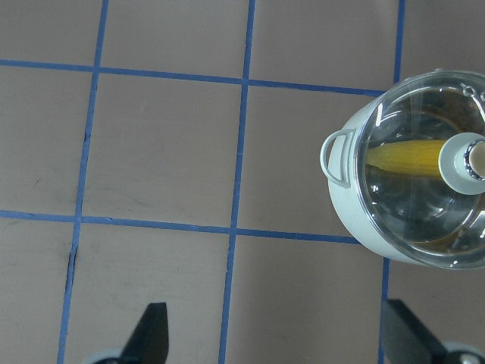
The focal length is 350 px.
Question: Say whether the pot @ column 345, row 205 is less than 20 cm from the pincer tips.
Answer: No

